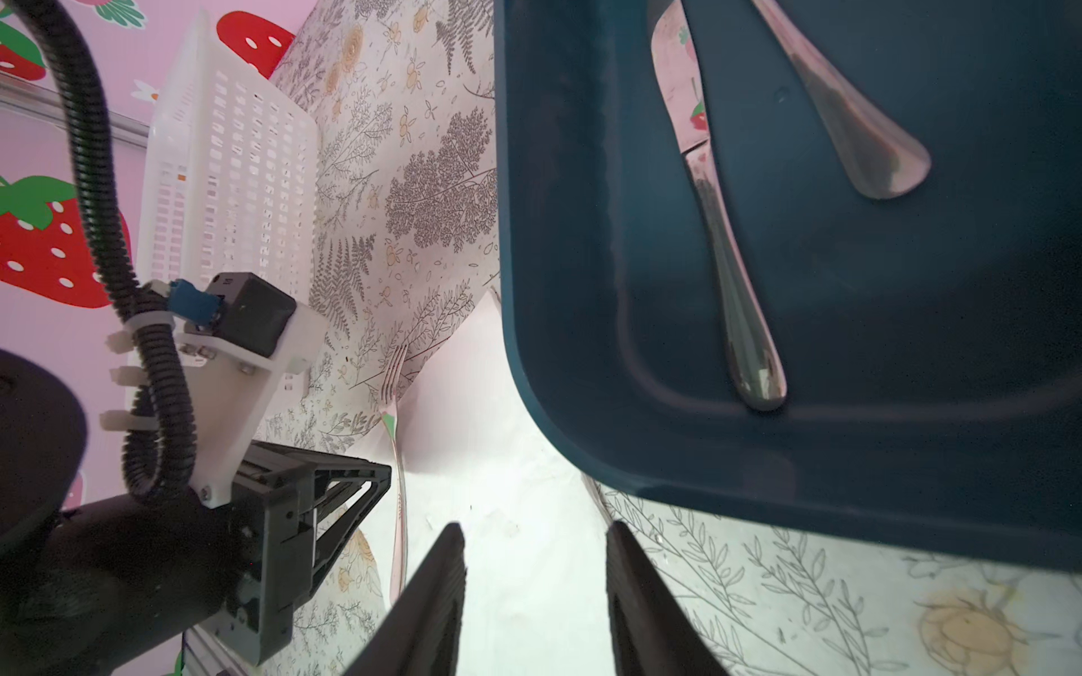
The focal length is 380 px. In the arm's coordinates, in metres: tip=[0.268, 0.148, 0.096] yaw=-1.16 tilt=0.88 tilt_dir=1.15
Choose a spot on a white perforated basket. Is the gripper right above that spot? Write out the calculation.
White perforated basket: pixel (227, 214)
Where the gripper would land: (654, 482)
Gap right in the image ≈ -0.318 m
Gap up in the image ≈ 0.168 m
Image right, in the arm's axes = (cos(yaw), sin(yaw)) = (cos(-1.16), sin(-1.16)) = (0.399, -0.917)
Image up, in the arm's axes = (-sin(yaw), cos(yaw)) = (0.917, 0.399)
Move = gap right × image right + gap up × image up = -0.318 × (0.399, -0.917) + 0.168 × (0.917, 0.399) = (0.027, 0.359) m
Goal = tip + move = (0.268, 0.148) + (0.027, 0.359) = (0.295, 0.507) m
Length of the move = √(0.027² + 0.359²) = 0.360 m
Lined up (within 0.02 m)? 0.360 ≥ 0.02, so no
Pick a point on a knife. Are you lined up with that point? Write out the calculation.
Knife: pixel (757, 374)
Where the gripper would land: (654, 482)
Gap right in the image ≈ 0.041 m
Gap up in the image ≈ 0.041 m
Image right, in the arm's axes = (cos(yaw), sin(yaw)) = (cos(-1.16), sin(-1.16)) = (0.399, -0.917)
Image up, in the arm's axes = (-sin(yaw), cos(yaw)) = (0.917, 0.399)
Move = gap right × image right + gap up × image up = 0.041 × (0.399, -0.917) + 0.041 × (0.917, 0.399) = (0.054, -0.021) m
Goal = tip + move = (0.268, 0.148) + (0.054, -0.021) = (0.322, 0.127) m
Length of the move = √(0.054² + (-0.021)²) = 0.058 m
Lined up (within 0.02 m)? 0.058 ≥ 0.02, so no
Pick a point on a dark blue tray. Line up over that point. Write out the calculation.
Dark blue tray: pixel (922, 294)
Where the gripper would land: (654, 482)
Gap right in the image ≈ 0.085 m
Gap up in the image ≈ 0.062 m
Image right, in the arm's axes = (cos(yaw), sin(yaw)) = (cos(-1.16), sin(-1.16)) = (0.399, -0.917)
Image up, in the arm's axes = (-sin(yaw), cos(yaw)) = (0.917, 0.399)
Move = gap right × image right + gap up × image up = 0.085 × (0.399, -0.917) + 0.062 × (0.917, 0.399) = (0.091, -0.053) m
Goal = tip + move = (0.268, 0.148) + (0.091, -0.053) = (0.359, 0.095) m
Length of the move = √(0.091² + (-0.053)²) = 0.105 m
Already lined up (within 0.02 m)? 0.105 ≥ 0.02, so no
